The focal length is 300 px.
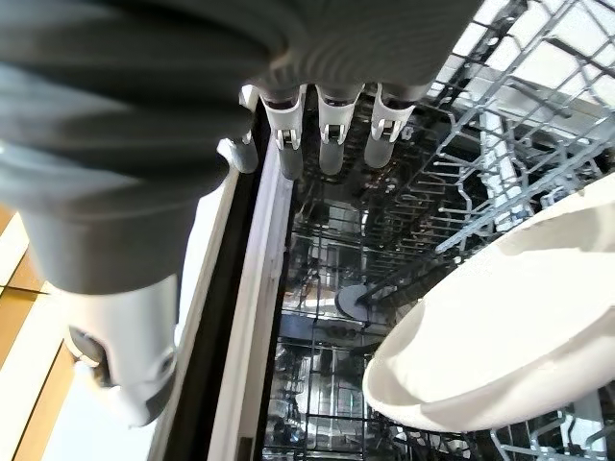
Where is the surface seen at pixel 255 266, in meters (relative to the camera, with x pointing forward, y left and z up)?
(0.249, 0.032, -0.017)

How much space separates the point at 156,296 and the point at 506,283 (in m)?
0.27

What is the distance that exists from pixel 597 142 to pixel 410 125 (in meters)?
0.32

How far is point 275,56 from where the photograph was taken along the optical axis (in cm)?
5.8

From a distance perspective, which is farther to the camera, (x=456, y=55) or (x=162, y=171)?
(x=456, y=55)

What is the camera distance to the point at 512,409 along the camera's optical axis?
96 millimetres

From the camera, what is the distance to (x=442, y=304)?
26.7 cm

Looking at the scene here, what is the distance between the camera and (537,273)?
8.91 inches

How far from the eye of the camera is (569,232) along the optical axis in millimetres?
212

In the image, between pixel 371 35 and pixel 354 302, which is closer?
pixel 371 35

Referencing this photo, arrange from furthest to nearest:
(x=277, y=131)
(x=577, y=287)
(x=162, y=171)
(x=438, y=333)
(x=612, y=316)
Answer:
(x=438, y=333) → (x=577, y=287) → (x=277, y=131) → (x=612, y=316) → (x=162, y=171)

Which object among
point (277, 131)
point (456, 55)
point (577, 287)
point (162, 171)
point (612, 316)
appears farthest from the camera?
point (456, 55)

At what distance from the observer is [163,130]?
4.9 cm

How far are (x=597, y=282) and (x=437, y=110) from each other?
1.180 feet

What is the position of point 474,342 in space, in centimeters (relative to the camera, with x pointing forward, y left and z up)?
(22.1, -13.1, -7.0)

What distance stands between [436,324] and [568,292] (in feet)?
0.29

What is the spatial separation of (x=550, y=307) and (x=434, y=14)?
0.722 ft

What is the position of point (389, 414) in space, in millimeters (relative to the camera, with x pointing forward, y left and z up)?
(133, -42, -74)

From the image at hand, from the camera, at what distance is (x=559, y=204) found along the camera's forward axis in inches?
8.75

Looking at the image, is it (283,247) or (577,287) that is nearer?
(577,287)

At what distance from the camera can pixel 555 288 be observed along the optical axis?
0.682 feet

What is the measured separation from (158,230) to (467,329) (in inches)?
9.76

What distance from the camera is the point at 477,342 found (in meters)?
0.22
